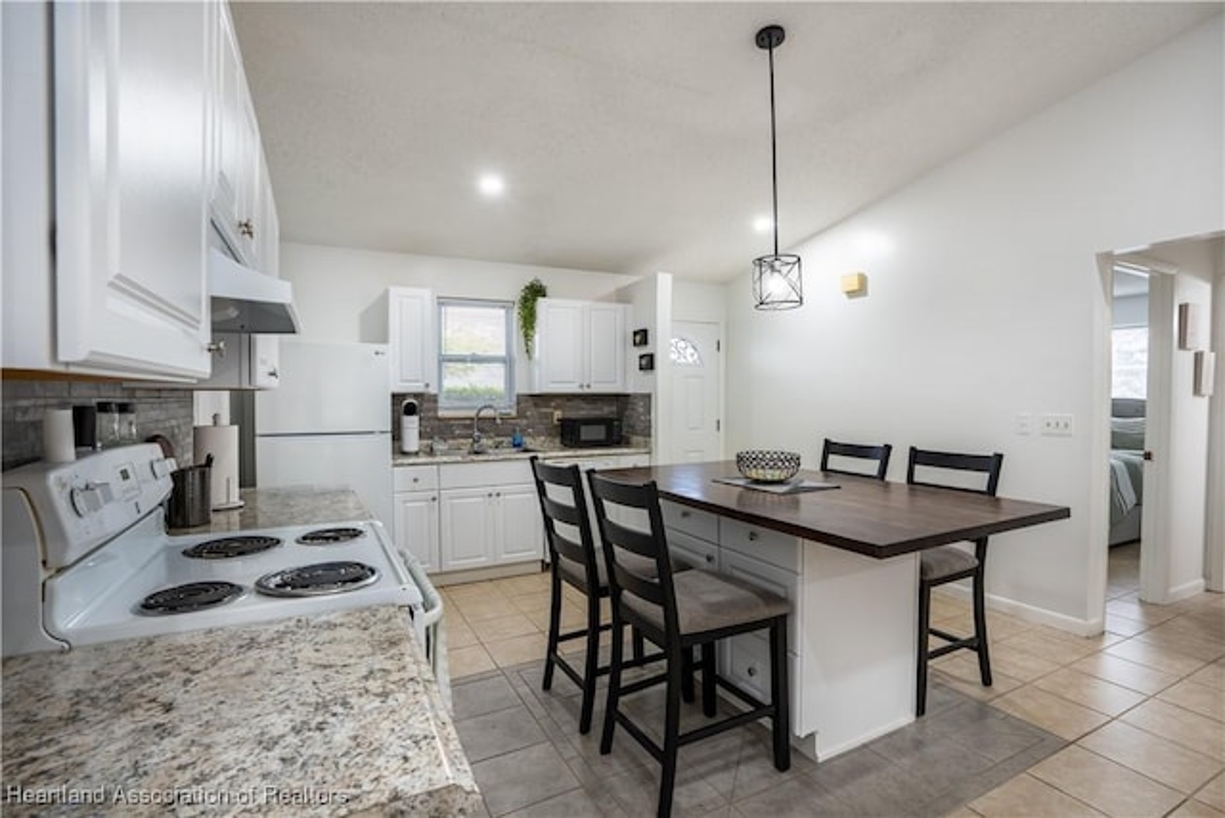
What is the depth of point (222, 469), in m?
2.31
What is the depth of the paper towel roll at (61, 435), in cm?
110.2
